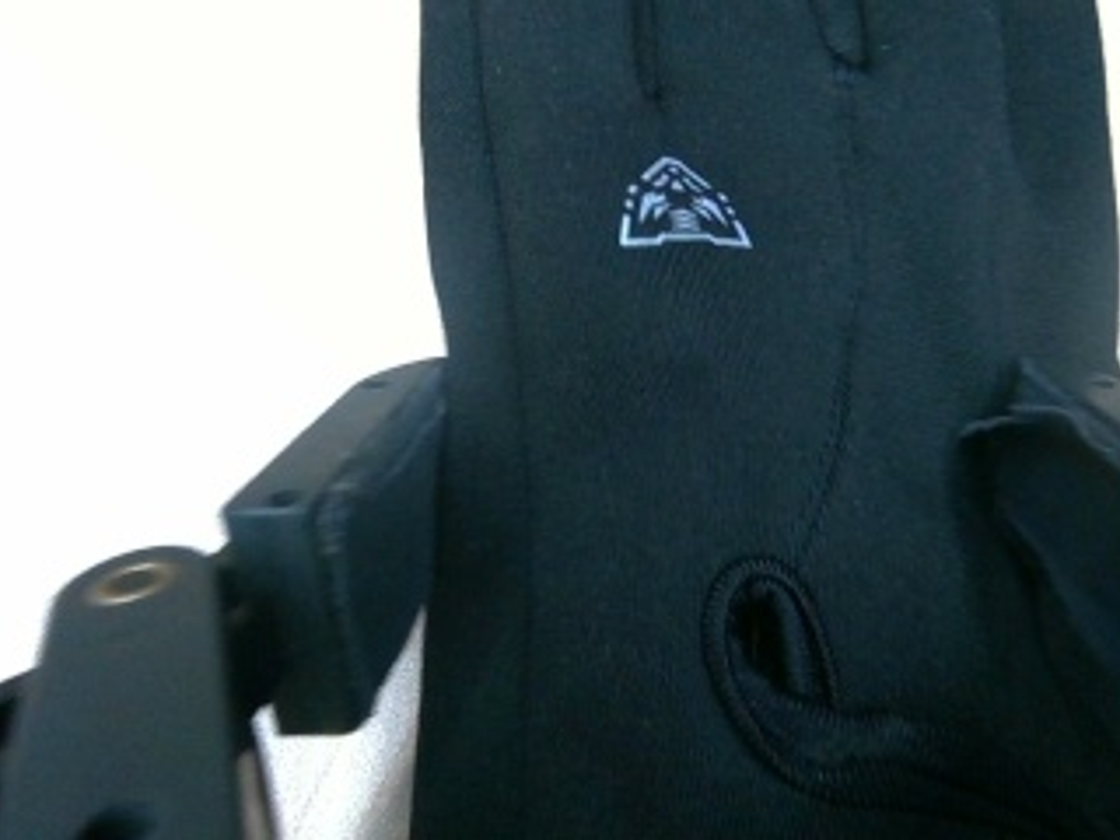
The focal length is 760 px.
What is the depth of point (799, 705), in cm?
8.1
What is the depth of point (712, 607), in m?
0.084
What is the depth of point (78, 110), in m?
0.119
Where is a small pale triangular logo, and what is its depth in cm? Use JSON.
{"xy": [684, 204], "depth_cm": 10.0}
